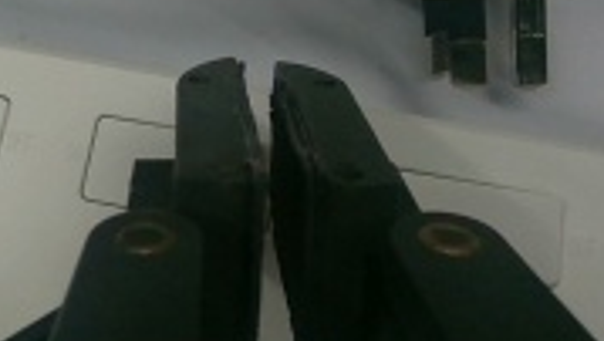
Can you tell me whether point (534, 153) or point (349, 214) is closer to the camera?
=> Point (349, 214).
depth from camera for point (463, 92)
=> 148 mm.
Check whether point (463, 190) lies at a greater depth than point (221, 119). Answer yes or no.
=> Yes.
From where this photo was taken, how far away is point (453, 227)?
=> 75 mm.
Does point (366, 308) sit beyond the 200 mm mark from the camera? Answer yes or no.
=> No.
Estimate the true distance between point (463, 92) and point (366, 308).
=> 80 mm.
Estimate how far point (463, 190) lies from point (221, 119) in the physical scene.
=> 50 mm.
